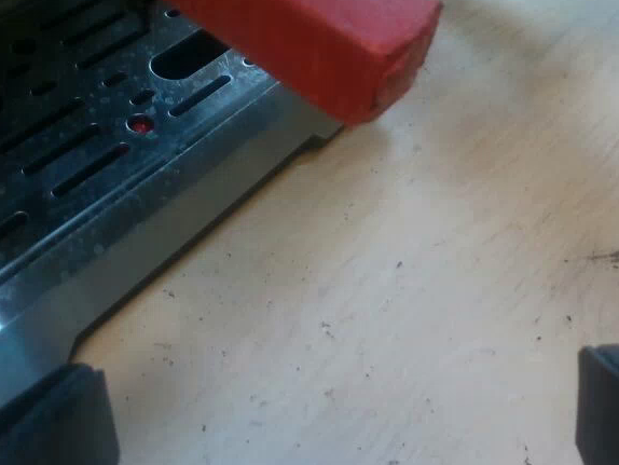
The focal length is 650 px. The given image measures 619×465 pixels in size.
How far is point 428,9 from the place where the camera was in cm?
10.4

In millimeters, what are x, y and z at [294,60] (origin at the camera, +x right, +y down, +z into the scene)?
(-2, -28, 106)

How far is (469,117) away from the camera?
1.289 ft

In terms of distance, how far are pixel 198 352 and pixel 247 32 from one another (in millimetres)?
184

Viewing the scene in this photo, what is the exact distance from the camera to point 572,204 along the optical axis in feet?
1.17

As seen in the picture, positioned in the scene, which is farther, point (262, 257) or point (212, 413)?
point (262, 257)

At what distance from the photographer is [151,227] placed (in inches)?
9.94

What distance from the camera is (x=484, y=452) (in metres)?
0.26

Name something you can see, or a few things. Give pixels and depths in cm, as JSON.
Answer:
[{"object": "bare desk", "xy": [458, 245], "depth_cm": 32.8}]

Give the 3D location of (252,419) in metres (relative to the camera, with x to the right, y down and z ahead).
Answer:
(-0.022, 0.073, 0.256)

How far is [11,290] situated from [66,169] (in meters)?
0.05

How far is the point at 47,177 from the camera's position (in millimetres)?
247

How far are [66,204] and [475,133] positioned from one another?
0.24 meters

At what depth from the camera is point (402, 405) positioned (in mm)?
269

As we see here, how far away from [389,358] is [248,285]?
7.1 cm

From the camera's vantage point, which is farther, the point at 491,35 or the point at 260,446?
the point at 491,35

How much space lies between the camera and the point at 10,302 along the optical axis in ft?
0.71

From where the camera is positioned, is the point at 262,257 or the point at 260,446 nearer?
the point at 260,446
